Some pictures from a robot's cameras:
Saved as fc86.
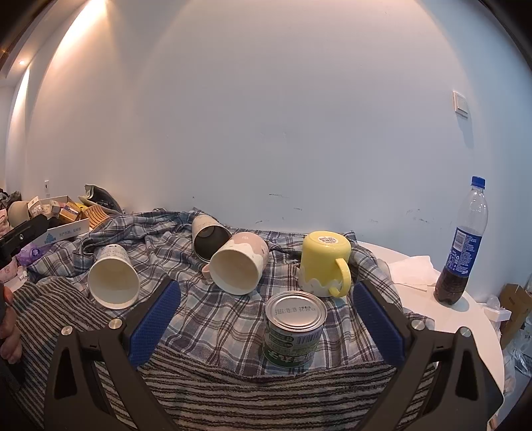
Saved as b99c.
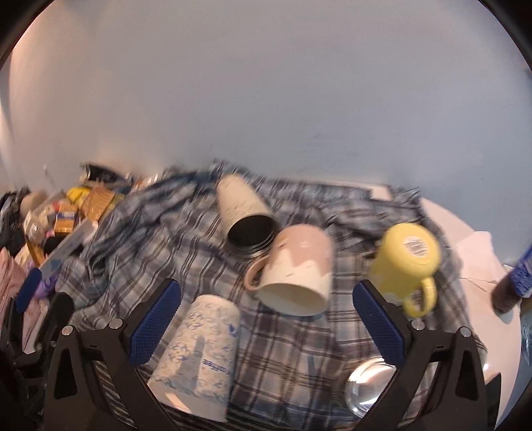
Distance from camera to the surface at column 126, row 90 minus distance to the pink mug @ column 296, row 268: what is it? 15.7 cm
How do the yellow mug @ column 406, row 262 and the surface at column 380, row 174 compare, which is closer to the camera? the yellow mug @ column 406, row 262
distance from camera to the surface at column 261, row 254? 31.8 cm
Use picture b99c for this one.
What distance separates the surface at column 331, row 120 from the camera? 36.6 cm
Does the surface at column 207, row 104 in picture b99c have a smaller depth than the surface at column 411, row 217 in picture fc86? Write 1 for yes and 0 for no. 1
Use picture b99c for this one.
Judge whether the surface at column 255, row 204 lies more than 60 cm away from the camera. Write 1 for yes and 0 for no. 0
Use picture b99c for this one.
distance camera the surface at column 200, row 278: 29.8 cm
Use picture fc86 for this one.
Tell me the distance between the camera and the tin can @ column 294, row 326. 17.4 cm
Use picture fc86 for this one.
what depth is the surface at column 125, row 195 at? 65.4 cm
